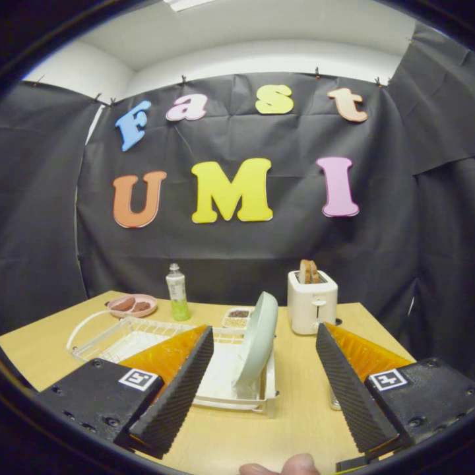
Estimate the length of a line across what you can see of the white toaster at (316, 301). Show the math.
Real size ≈ 13.3 cm
Opposite edges: (287, 301), (337, 301)
Size in the image = 337 - 287 = 50 px
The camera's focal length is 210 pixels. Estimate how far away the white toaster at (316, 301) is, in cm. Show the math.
Depth = focal length · real size / size in the image = 210 · 13.3 / 50 = 55.9 cm
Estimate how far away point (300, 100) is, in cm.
89.1
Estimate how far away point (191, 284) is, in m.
0.886
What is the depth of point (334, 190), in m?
0.885
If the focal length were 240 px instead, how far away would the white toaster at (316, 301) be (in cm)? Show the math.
Depth = focal length · real size / size in the image = 240 · 13.3 / 50 = 63.8 cm
